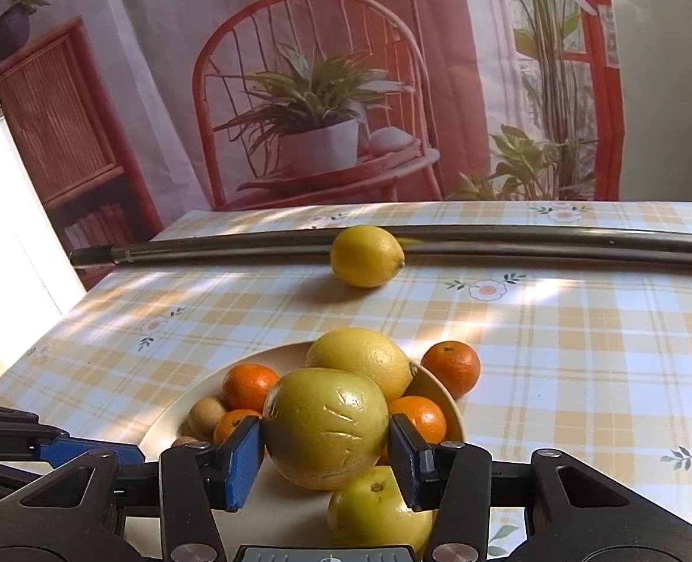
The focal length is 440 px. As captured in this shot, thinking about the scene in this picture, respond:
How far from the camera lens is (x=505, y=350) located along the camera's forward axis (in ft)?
0.96

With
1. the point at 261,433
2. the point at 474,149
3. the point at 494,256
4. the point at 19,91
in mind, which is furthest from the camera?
the point at 474,149

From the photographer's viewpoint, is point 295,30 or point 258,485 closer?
point 258,485

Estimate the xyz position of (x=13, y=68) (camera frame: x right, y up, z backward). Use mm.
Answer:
(-562, 387, -542)

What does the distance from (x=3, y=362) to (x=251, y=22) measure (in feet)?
3.68

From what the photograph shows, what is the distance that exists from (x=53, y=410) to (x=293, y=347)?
0.25m

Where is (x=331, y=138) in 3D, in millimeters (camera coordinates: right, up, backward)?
(-24, 252, -756)

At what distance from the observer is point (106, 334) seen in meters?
0.43

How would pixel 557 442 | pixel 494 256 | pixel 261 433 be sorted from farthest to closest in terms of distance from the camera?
pixel 494 256 → pixel 557 442 → pixel 261 433

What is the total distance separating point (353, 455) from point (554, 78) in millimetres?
916

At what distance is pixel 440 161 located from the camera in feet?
2.73

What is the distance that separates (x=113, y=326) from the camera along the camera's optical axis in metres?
0.44

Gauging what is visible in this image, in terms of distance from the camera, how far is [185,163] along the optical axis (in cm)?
72.5

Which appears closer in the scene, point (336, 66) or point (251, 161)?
point (336, 66)

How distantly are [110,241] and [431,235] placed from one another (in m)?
0.61

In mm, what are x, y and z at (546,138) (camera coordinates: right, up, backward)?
(425, 309, -841)

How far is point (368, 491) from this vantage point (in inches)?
6.92

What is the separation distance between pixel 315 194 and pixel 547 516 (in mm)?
767

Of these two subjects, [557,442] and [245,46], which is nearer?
[557,442]

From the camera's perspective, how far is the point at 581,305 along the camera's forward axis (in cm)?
31.0

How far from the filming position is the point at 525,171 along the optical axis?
87.2 cm

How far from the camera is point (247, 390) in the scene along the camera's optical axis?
0.26 meters

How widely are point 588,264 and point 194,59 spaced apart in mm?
646
